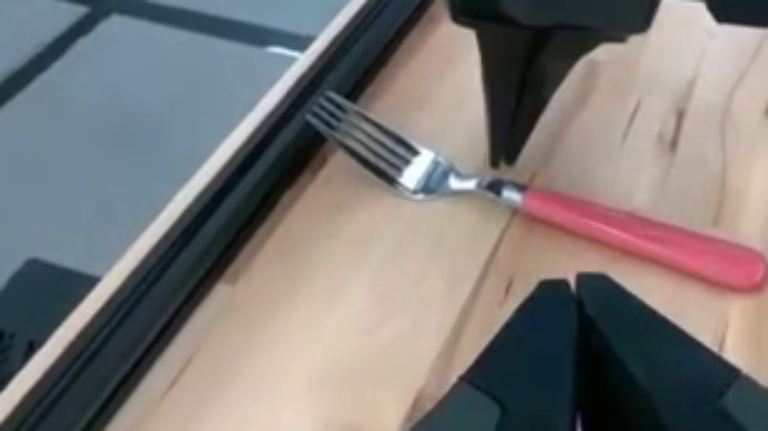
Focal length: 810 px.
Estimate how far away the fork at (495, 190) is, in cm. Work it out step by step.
Physical span ≈ 20.2 cm
Edges: (307, 121), (758, 288)
Span in the image = √((758 - 307)² + (288 - 121)²) = 481 px
Distance from the camera = focal length × physical span / span in the image = 810 × 20.2 / 481 = 34.0 cm
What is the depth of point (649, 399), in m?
0.07
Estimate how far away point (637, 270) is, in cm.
30.8
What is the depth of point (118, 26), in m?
1.90
